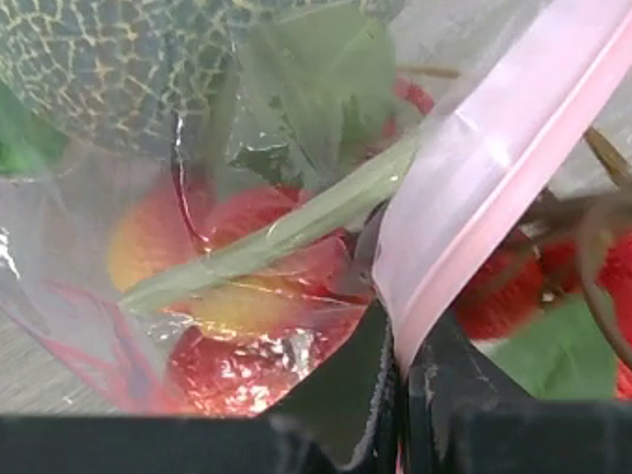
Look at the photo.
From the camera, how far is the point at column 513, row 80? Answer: 4.5 inches.
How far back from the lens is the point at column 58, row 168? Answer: 10.9 inches.
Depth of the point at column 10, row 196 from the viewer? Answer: 11.3 inches.
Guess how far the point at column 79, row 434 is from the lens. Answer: 1.4 inches.
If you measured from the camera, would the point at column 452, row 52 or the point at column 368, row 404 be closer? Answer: The point at column 368, row 404.
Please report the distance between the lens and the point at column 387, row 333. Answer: 4.6 inches.
